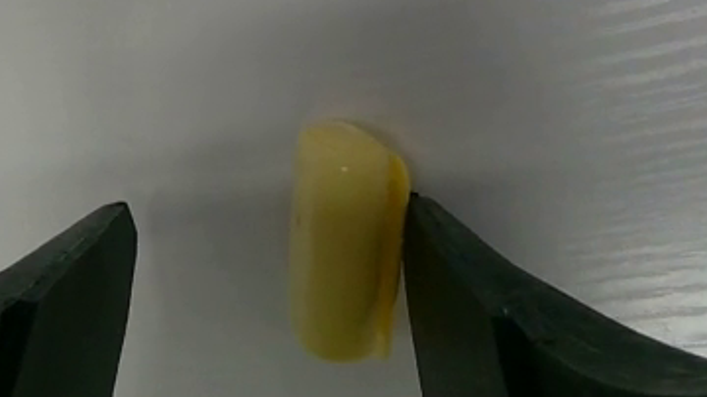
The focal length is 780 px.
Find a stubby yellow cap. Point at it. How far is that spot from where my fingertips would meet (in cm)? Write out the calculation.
Where the fingertips would meet: pixel (267, 218), depth: about 14.9 cm
Stubby yellow cap: pixel (350, 179), depth: about 14.1 cm
Forward = object depth - fingertip depth = 14.1 - 14.9 = -0.8 cm
Right of the fingertips: about 1.5 cm
Down from the fingertips: about -0.8 cm
Total distance = sqrt(forward^2 + right^2 + down^2) = sqrt((-0.8)^2 + 1.5^2 + (-0.8)^2) = 1.9 cm
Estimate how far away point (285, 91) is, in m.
0.153
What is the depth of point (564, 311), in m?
0.090
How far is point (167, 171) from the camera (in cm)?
16.3
